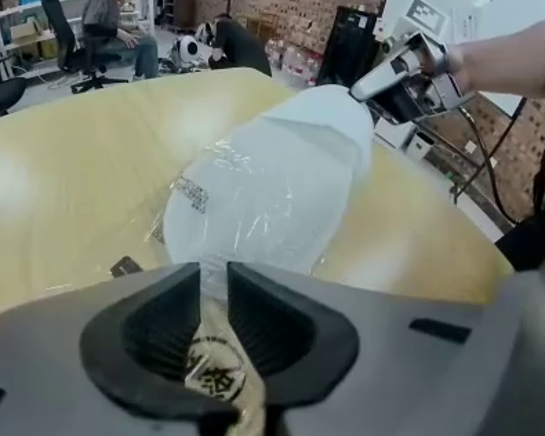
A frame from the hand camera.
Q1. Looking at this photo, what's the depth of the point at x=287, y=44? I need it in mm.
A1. Maybe 2284 mm.

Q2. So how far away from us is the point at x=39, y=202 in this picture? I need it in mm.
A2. Roughly 105 mm from the viewpoint.

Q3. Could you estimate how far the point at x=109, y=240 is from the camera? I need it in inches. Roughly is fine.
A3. The point at x=109, y=240 sits about 5 in away.

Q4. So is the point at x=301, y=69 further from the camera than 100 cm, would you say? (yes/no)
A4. Yes.

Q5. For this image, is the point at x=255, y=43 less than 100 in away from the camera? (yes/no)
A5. Yes.

